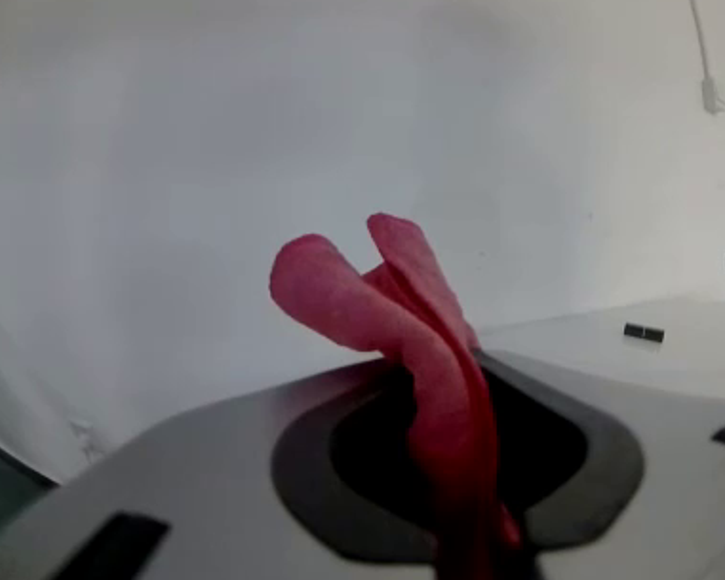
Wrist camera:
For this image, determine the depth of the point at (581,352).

370 mm

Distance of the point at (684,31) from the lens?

227 mm

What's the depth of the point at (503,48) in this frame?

327 mm

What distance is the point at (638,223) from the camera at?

418 mm

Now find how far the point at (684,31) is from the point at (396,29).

810 mm

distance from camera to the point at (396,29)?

329 mm

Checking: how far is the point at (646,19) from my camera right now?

247 mm

